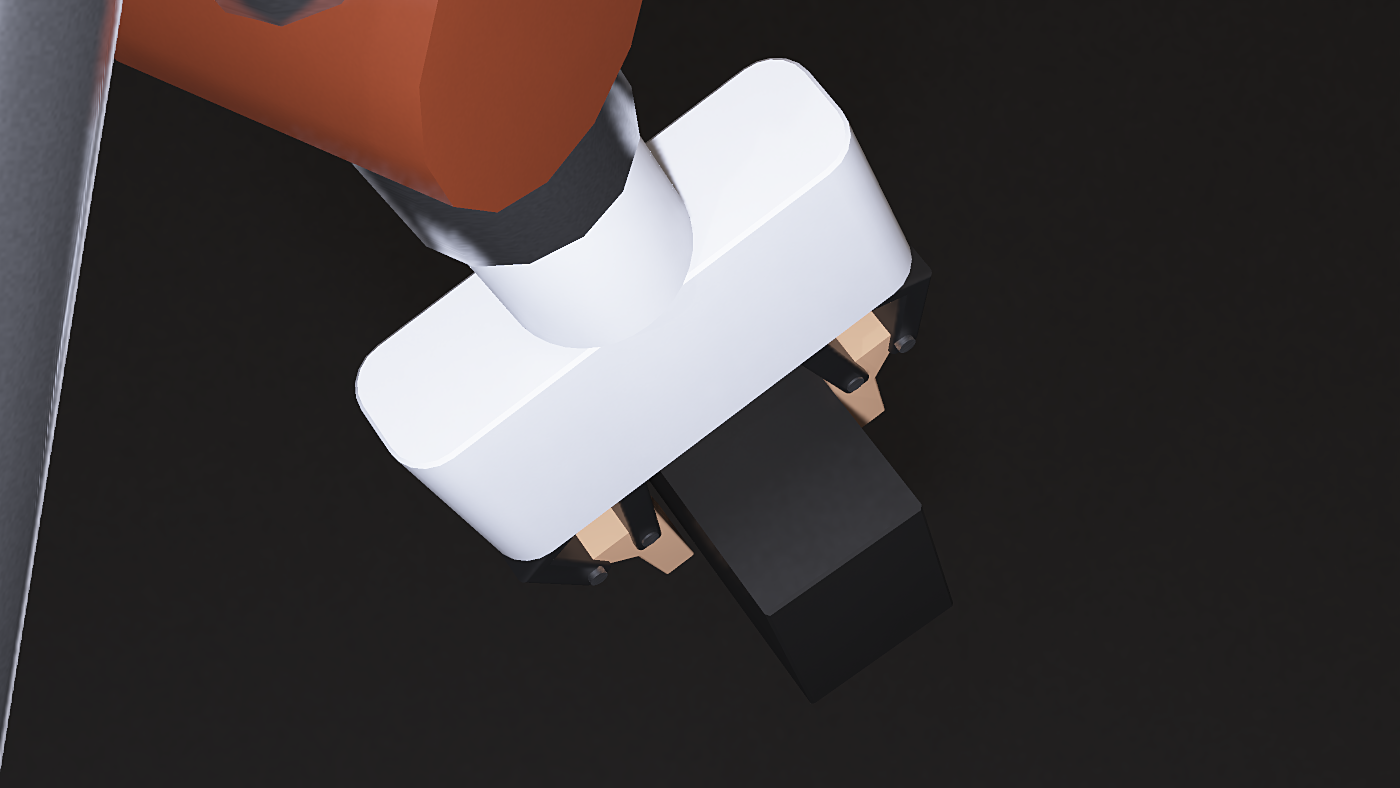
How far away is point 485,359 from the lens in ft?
1.714

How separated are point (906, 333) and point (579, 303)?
5.10 inches

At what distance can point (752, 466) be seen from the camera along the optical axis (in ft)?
1.985

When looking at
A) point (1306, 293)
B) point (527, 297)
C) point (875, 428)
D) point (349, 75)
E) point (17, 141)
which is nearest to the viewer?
point (17, 141)

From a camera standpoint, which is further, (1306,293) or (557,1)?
(1306,293)

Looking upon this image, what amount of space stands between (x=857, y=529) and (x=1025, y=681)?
52.0 centimetres

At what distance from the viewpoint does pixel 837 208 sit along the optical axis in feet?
1.736

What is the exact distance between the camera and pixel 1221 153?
1560 mm

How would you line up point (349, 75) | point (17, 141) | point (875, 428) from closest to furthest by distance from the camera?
point (17, 141)
point (349, 75)
point (875, 428)

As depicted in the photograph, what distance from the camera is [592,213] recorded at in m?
0.464

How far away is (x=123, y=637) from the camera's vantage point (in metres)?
1.037

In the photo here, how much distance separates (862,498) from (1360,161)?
3.477 ft

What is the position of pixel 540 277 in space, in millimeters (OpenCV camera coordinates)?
(-30, -22, 482)

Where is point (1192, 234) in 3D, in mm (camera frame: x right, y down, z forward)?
(277, -90, 1465)

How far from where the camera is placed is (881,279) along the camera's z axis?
0.563m

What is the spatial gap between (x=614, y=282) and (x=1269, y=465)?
0.831 m

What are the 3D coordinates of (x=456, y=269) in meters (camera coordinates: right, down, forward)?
(-0.123, -0.063, 1.318)

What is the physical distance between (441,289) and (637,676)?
1.013ft

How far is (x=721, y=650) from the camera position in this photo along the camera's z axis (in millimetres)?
1084

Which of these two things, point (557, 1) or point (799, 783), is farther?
point (799, 783)

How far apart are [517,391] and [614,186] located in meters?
0.068

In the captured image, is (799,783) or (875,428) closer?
(799,783)

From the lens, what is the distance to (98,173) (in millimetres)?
1350
